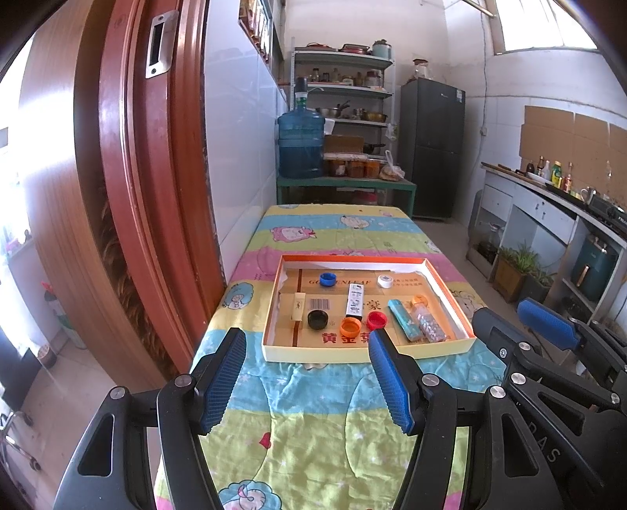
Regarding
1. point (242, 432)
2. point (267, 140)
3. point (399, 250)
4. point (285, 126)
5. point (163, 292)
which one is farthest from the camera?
point (285, 126)

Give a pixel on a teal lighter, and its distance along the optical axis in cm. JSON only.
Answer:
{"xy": [405, 320], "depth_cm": 34.0}

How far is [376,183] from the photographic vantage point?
50.03 inches

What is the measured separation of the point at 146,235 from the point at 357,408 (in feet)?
1.164

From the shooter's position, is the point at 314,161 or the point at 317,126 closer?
the point at 317,126

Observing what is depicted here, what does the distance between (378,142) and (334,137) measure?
4.241 ft

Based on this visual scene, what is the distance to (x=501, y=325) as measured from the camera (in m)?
0.097

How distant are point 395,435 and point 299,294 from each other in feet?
0.821

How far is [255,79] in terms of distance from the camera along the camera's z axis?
22.65 inches

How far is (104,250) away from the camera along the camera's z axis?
0.315m

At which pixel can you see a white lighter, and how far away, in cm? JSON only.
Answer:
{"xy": [356, 300], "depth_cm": 37.7}

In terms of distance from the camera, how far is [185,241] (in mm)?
308

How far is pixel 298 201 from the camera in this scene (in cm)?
207.0

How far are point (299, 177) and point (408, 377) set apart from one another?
4.411 ft

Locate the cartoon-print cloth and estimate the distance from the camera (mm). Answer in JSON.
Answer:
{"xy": [314, 443], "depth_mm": 202}

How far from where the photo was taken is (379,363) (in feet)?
0.320

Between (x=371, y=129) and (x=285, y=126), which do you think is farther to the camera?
(x=371, y=129)

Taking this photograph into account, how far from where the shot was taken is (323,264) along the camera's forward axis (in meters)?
0.476

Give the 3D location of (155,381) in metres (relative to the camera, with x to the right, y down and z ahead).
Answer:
(-0.422, 0.307, 0.513)

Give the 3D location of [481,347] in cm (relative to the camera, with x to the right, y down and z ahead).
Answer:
(27.2, 12.4, 29.7)

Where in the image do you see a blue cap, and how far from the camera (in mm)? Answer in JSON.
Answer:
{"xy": [327, 279], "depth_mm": 449}

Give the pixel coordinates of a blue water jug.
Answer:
(301,143)

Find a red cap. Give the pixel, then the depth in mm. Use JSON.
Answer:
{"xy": [377, 321], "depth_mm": 352}
